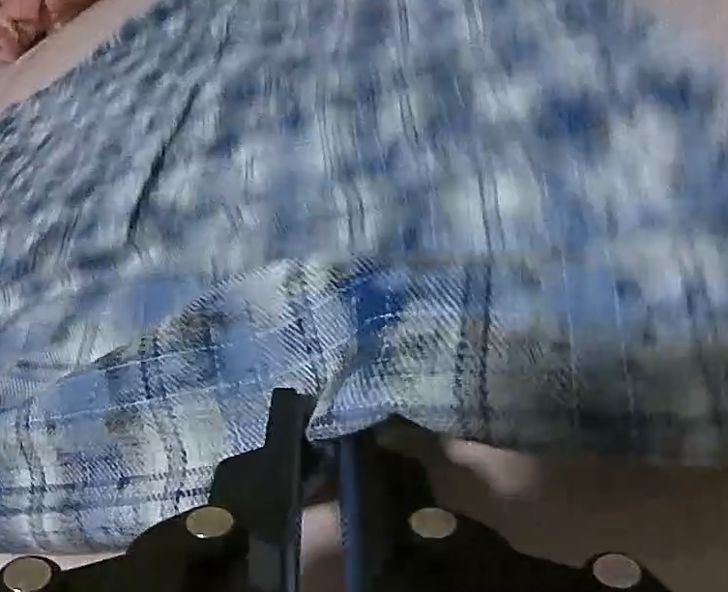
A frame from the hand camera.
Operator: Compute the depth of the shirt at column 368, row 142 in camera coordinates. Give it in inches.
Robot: 9.2
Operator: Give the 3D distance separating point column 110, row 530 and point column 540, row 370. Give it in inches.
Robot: 4.7
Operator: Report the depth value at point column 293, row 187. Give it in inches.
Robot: 9.2
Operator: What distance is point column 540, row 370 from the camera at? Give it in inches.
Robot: 4.7
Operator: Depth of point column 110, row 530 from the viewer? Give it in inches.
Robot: 5.7
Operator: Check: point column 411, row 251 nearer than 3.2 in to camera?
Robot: No
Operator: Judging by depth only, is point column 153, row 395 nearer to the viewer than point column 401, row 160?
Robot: Yes
